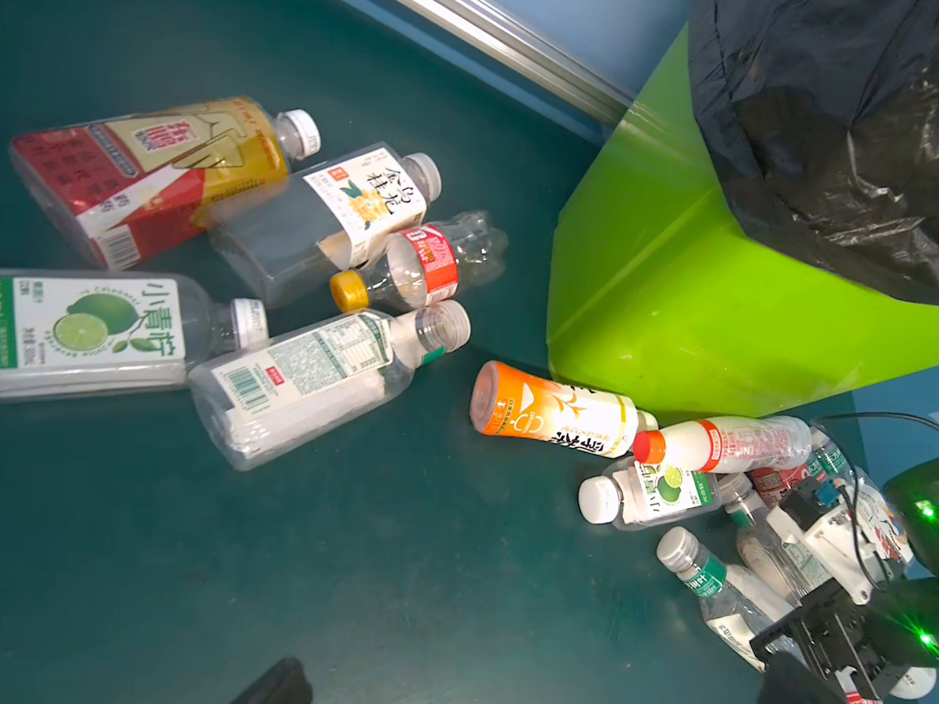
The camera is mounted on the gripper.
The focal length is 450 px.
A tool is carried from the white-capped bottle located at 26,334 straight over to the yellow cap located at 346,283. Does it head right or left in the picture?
right
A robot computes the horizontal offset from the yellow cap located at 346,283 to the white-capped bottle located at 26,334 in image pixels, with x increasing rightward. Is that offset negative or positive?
negative
